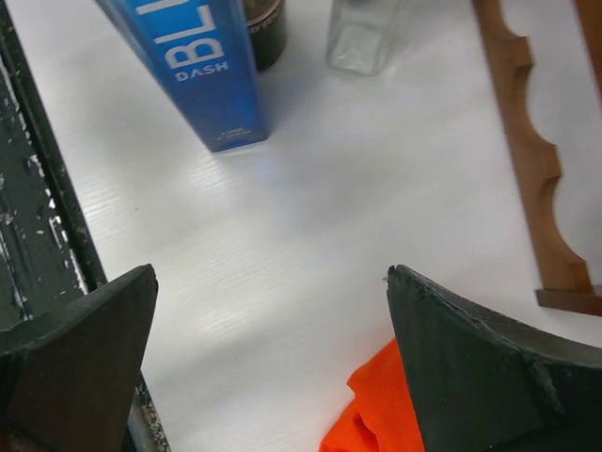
Estimate how far the spot at pixel x=19, y=201 lies from the spot at pixel x=194, y=234 in the physical scene.
[1] 6.9 inches [2] 12.7 inches
Answer:
[1]
Is the spot at pixel x=19, y=201 at less than 30 inches from the camera?
[1] No [2] Yes
Answer:
[2]
Taking 20 inches as the threshold, is the spot at pixel x=331, y=360 beyond it from the camera?
[1] Yes [2] No
Answer:
[2]
